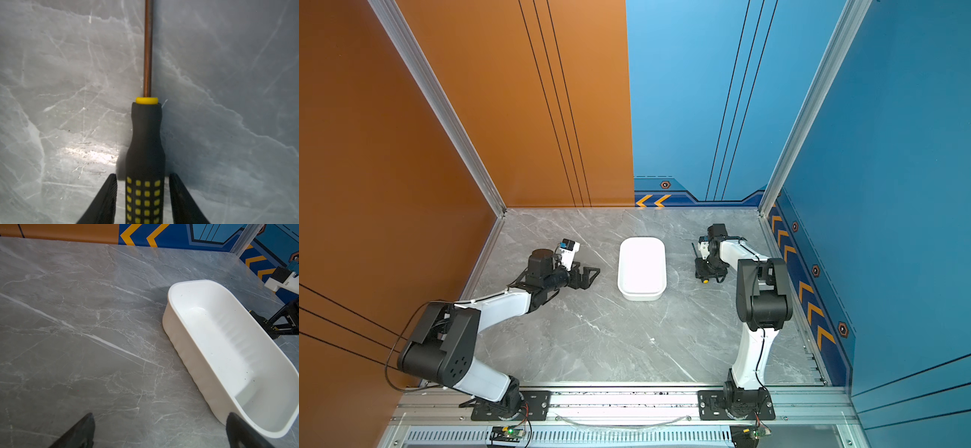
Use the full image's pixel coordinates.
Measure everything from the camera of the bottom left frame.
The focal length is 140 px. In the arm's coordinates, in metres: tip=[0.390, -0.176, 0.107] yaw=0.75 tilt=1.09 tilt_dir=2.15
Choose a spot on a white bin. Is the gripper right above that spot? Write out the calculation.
White bin: at (224, 350)
Spot straight below the gripper: (137, 431)
Gap right in the image ≈ 0.173 m
Gap up in the image ≈ 0.143 m
Image right, in the arm's axes = (cos(yaw), sin(yaw)) = (cos(0.75), sin(0.75)) = (0.732, 0.682)
Image up, in the arm's axes = (-sin(yaw), cos(yaw)) = (-0.682, 0.732)
Move = gap right × image right + gap up × image up = 0.173 × (0.732, 0.682) + 0.143 × (-0.682, 0.732) = (0.029, 0.223) m
Target = tip + move = (0.390, -0.176) + (0.029, 0.223) = (0.419, 0.047) m
Length of the move = √(0.029² + 0.223²) = 0.225 m
Lined up (within 0.02 m)? 0.225 ≥ 0.02, so no
